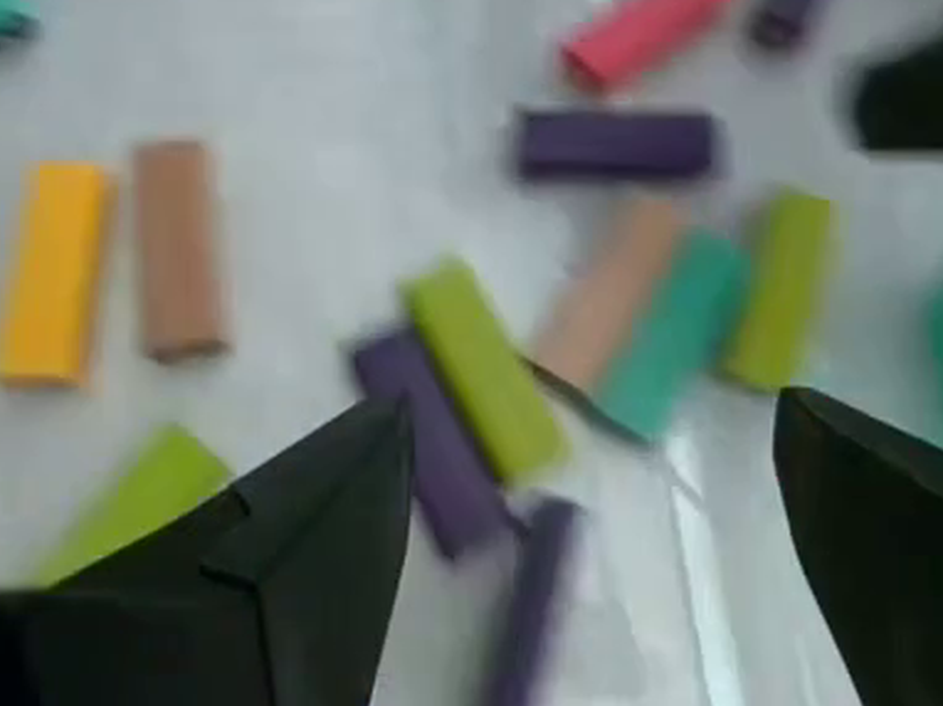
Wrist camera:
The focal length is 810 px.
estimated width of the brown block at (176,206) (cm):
2.4
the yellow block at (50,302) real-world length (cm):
7.6
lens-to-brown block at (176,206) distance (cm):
27.0
